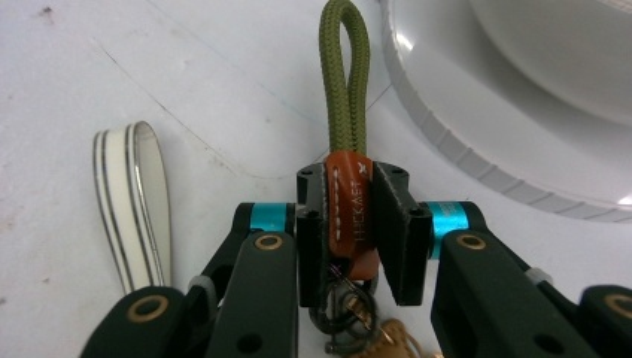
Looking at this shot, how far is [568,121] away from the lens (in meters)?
0.119

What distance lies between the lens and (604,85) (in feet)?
0.276

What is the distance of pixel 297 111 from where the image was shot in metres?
0.142

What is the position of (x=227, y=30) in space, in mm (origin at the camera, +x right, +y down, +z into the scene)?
(-43, -72, 158)

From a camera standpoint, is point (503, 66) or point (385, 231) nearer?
point (385, 231)

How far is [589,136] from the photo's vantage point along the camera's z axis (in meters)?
0.116

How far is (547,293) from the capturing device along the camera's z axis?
0.064m

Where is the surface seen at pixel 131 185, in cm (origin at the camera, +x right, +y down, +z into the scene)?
(-6.5, 0.3, 11.4)

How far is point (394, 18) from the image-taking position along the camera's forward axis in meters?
0.138

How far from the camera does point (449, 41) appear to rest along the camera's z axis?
0.132 metres

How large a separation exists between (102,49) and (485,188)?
18.8cm

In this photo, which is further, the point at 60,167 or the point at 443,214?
the point at 60,167

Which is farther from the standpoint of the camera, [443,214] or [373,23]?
[373,23]

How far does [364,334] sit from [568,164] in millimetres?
93

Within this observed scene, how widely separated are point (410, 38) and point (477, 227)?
0.089 metres

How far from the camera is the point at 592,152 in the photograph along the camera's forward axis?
115 mm

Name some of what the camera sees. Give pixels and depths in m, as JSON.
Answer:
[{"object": "key strap", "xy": [346, 202], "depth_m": 0.096}]

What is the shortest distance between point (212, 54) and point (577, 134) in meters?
0.155
